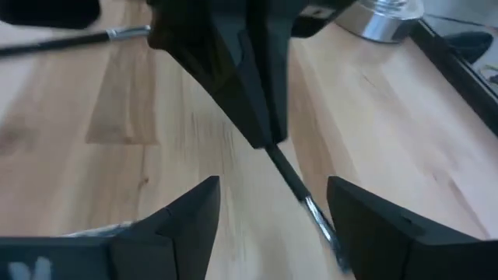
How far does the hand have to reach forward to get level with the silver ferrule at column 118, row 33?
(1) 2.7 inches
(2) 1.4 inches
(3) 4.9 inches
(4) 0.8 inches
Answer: (3)
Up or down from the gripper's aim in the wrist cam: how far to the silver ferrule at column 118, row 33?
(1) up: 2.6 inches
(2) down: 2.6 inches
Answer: (1)
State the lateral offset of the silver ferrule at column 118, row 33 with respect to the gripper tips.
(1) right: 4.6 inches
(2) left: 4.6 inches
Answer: (2)
